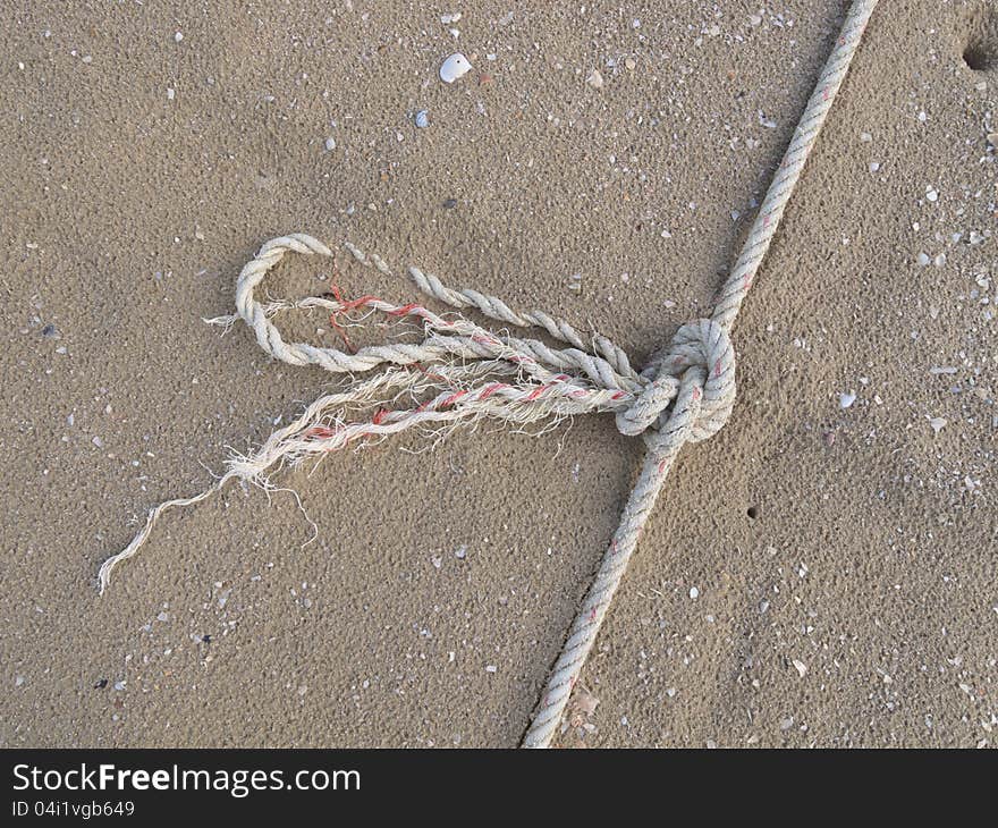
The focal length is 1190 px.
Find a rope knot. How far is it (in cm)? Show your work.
Position in the image: (690, 376)
Edges: (636, 436), (727, 332)
Size in the image = √((727 − 636)² + (436 − 332)²) = 138 px
True size ≈ 6.8 cm
Depth = focal length × true size ÷ size in the image = 1190 × 6.8 ÷ 138 = 58.6 cm
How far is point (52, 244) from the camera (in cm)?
62.6
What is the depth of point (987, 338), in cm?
62.0
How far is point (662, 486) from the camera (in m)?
0.615
